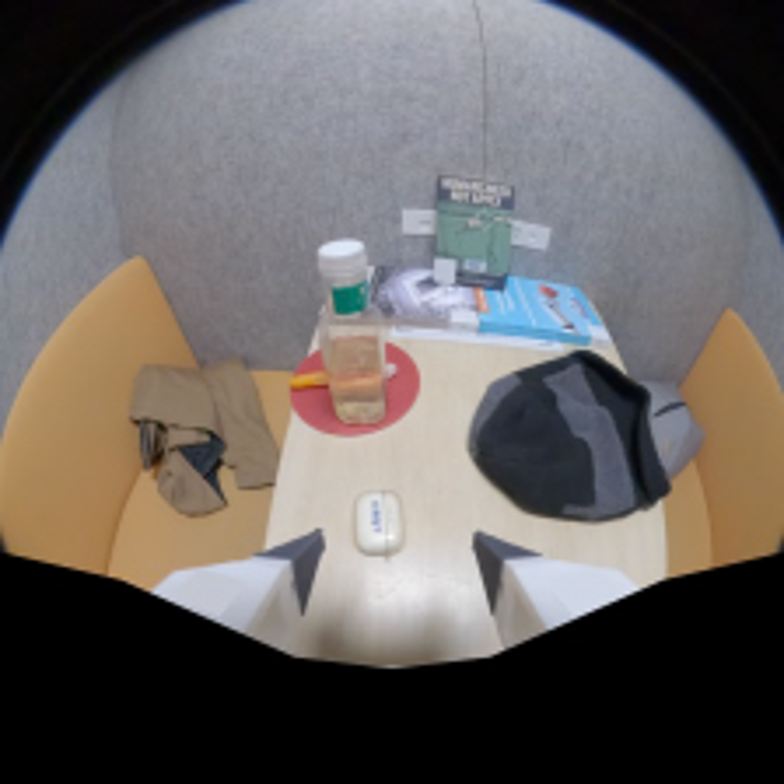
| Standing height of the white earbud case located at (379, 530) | 2.5 centimetres |
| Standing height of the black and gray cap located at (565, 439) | 4.8 centimetres |
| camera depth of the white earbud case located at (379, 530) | 25.4 centimetres |
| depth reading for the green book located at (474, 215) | 45.9 centimetres |
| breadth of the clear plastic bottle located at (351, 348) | 5.4 centimetres |
